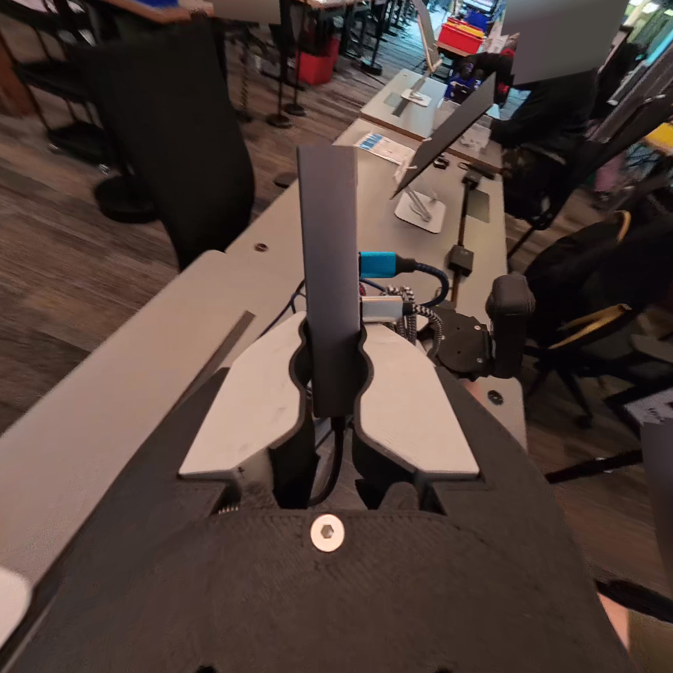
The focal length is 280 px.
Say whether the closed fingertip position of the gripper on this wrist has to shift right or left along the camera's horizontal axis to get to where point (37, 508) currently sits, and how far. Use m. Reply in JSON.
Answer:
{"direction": "left", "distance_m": 0.351}

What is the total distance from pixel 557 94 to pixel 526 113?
132mm

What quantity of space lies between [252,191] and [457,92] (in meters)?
1.430

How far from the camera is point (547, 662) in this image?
0.122ft

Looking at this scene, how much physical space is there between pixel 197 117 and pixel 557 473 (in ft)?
4.381

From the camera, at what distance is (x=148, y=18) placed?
1468 millimetres

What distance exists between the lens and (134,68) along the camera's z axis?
0.528 metres

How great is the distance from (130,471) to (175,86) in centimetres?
85.7

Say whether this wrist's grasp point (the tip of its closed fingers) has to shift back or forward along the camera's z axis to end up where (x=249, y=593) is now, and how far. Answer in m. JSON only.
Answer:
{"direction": "back", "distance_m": 0.101}

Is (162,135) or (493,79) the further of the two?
(493,79)

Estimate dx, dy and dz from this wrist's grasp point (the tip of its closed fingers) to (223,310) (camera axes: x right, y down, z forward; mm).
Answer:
(-220, -43, 406)

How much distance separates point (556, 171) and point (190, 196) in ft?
5.962

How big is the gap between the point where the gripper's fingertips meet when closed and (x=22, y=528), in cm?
45.6

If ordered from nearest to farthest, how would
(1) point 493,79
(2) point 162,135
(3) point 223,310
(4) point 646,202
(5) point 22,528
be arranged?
1. (5) point 22,528
2. (3) point 223,310
3. (2) point 162,135
4. (1) point 493,79
5. (4) point 646,202

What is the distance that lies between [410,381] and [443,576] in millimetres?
50

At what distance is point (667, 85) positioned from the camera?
1072mm

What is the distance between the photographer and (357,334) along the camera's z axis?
113 mm

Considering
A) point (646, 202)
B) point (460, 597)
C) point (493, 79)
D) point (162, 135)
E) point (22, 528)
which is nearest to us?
point (460, 597)

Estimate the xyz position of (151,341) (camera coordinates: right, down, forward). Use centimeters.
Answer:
(-31.4, 0.9, 48.0)

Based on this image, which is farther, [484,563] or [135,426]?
[135,426]

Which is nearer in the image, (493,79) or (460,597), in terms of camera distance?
(460,597)

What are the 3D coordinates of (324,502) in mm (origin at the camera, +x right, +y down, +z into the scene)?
(-17, 236, 402)

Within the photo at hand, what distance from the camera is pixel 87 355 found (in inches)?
44.25

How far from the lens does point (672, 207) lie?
0.866 metres

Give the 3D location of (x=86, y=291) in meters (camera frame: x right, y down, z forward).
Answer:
(-1.129, -0.202, 1.277)

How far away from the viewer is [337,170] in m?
0.099

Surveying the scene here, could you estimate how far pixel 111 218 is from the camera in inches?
60.77
